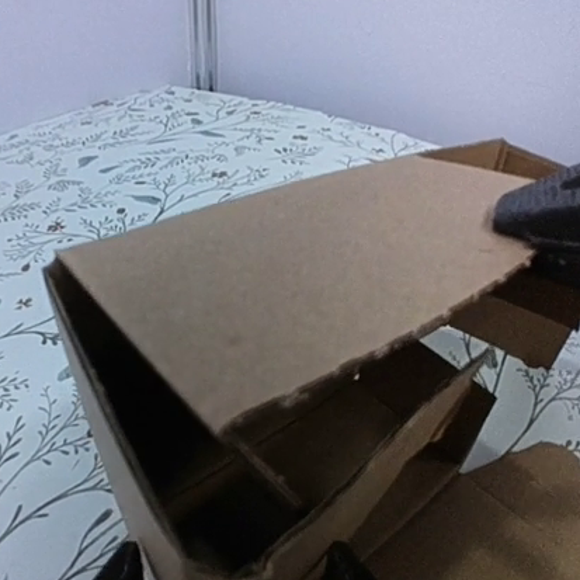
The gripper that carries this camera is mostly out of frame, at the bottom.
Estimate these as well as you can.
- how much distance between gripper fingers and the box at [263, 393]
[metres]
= 0.061
